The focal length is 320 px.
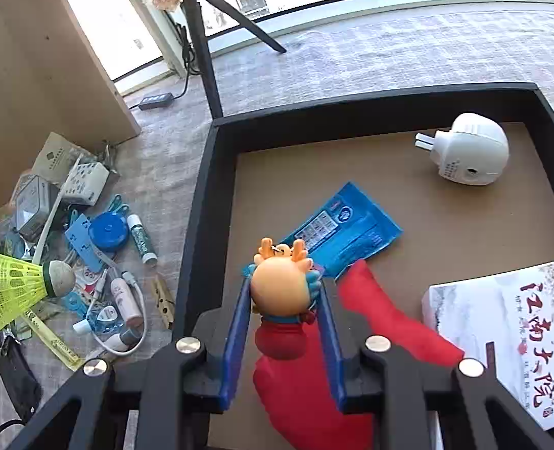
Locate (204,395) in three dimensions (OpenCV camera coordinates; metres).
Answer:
(-0.017, 0.041, 0.067)

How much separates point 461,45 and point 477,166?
255mm

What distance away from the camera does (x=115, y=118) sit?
399mm

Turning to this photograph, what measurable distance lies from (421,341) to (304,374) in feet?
0.252

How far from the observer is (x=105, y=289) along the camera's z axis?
30.3 centimetres

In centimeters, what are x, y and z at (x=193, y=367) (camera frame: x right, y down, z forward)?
(-2.2, 3.8, 7.5)

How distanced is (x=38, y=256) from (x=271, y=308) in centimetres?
38.6

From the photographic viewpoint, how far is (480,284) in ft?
0.575

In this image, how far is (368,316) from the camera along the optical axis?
0.604ft

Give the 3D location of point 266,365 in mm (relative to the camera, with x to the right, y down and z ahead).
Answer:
(-8, 99, 206)

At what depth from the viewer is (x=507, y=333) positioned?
15.5 centimetres

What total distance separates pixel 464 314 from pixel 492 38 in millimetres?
416

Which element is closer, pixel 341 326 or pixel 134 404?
pixel 134 404

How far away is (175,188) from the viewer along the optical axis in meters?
0.349

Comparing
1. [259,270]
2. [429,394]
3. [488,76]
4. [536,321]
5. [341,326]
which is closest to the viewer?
[429,394]

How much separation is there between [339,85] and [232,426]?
37.8 centimetres

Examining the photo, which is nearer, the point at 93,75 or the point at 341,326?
the point at 341,326

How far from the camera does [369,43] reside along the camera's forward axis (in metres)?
0.376

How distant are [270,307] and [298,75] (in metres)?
0.353

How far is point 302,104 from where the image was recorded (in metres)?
0.285

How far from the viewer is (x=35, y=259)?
0.330 meters

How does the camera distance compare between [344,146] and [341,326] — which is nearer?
[341,326]

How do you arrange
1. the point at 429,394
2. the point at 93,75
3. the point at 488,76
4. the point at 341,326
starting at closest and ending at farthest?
1. the point at 429,394
2. the point at 341,326
3. the point at 488,76
4. the point at 93,75
